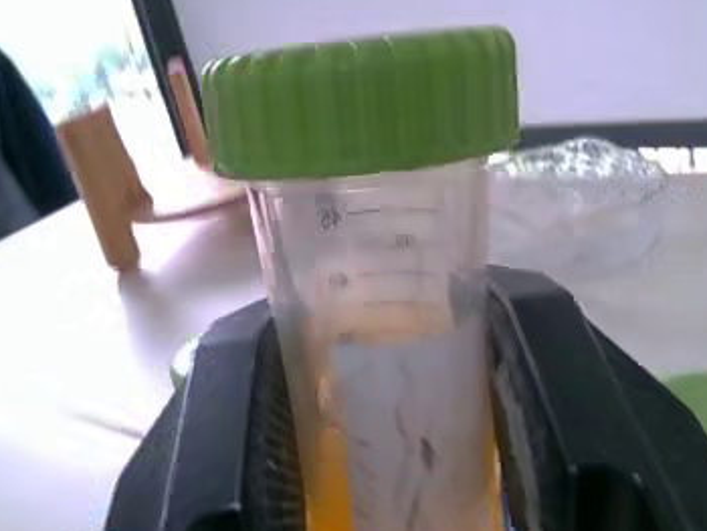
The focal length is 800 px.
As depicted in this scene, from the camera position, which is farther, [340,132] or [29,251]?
[29,251]

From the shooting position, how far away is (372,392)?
0.288ft

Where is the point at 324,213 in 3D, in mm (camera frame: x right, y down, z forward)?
(-3, -5, 81)

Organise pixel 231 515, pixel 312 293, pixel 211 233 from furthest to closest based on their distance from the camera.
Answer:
pixel 211 233 > pixel 312 293 > pixel 231 515

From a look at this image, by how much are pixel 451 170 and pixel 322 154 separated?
1.4 centimetres

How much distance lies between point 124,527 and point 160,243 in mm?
652

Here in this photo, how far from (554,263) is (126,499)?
43.7cm

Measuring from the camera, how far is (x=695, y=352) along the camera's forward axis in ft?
1.322

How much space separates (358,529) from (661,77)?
0.695 m

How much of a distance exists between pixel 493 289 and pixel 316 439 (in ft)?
0.089

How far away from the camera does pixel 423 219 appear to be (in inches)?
3.22

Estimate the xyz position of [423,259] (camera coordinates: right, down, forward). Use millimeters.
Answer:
(7, -1, 83)

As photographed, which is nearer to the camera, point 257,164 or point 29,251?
point 257,164

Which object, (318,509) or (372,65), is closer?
(372,65)

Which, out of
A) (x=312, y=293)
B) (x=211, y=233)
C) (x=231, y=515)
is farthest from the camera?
(x=211, y=233)

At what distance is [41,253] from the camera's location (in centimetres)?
71.4

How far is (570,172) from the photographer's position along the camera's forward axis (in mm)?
509

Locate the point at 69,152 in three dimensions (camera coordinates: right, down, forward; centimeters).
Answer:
(-23.3, -9.3, 64.7)

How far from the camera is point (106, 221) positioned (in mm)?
676

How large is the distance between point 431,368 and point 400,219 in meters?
0.018

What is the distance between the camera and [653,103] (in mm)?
721

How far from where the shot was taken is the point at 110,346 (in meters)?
0.536

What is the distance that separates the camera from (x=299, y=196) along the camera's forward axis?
81 millimetres
